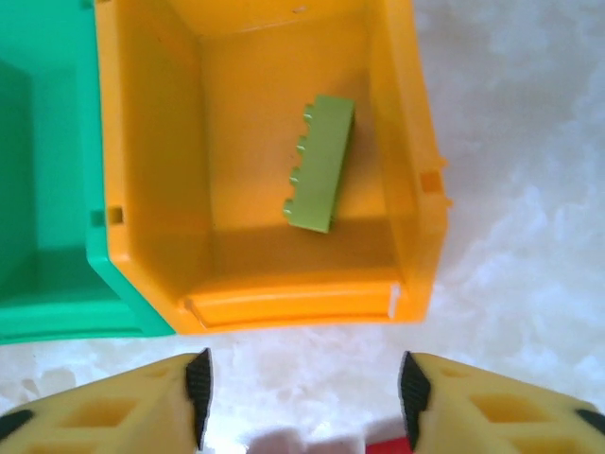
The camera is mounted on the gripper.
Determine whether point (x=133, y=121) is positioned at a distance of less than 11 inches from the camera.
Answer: Yes.
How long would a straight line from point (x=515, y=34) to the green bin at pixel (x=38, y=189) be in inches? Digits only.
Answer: 11.7
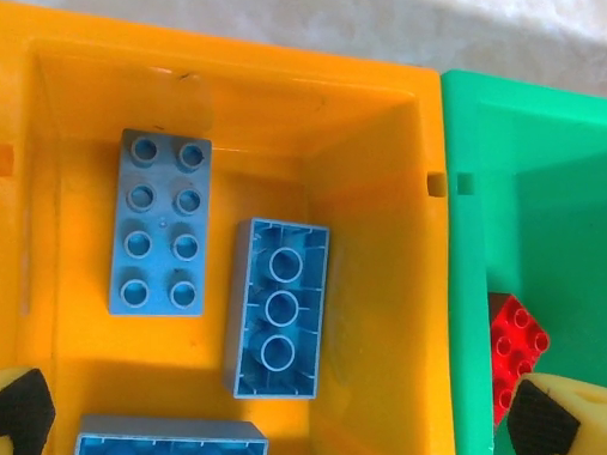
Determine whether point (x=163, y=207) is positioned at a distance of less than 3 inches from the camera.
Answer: No.
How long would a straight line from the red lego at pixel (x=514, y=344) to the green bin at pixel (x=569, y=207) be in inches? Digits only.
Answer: 2.7
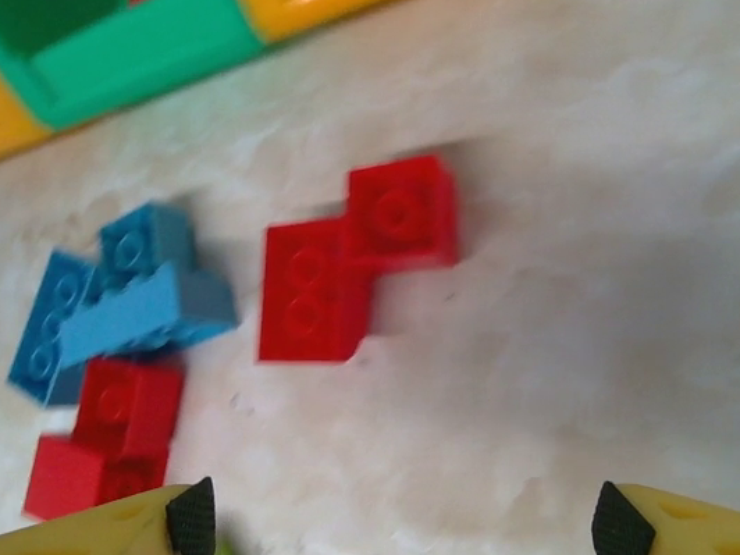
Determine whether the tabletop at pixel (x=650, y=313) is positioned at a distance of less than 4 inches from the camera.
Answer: No.
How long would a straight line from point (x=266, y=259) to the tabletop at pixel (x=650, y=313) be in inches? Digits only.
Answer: 4.9
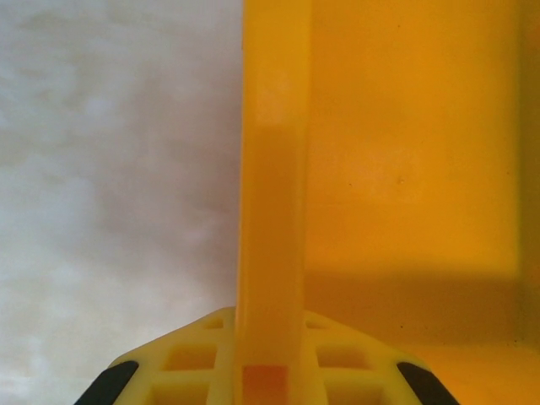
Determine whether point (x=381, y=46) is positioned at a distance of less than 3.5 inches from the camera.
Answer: No.
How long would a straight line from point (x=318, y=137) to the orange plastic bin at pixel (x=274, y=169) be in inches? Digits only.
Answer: 2.9
